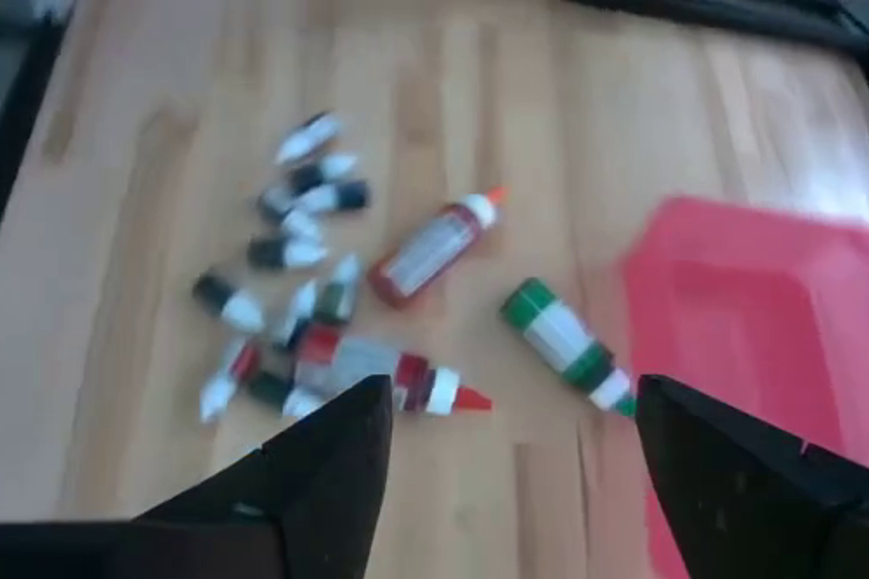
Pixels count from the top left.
**Question:** Which side border of the image, left or right, has less space between it and the red tray located at (x=767, y=311)?
**Answer:** Right

**Question:** Suppose the picture is rotated 270 degrees counterclockwise. Is the red tray located at (x=767, y=311) then in the bottom or top half?
**Answer:** Bottom

